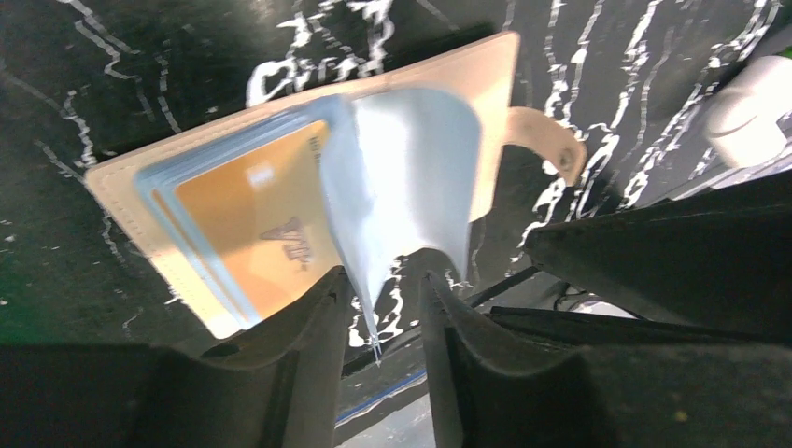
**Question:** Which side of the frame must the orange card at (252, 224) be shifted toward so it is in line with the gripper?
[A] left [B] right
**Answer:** B

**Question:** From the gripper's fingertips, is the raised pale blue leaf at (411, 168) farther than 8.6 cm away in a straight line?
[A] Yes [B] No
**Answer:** B

